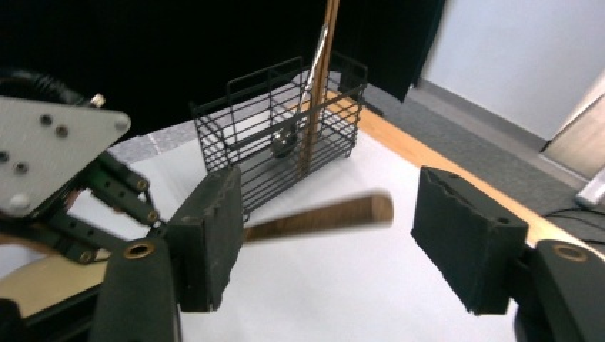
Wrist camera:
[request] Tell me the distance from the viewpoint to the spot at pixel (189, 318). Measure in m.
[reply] 0.301 meters
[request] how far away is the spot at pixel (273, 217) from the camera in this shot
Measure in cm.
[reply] 39.2 centimeters
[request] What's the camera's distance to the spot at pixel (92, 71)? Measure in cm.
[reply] 98.4 centimeters
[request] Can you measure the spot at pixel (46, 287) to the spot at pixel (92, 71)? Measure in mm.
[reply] 977 millimeters
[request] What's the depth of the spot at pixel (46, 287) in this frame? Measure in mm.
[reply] 233 millimeters
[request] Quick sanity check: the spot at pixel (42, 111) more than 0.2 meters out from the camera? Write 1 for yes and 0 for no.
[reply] 0
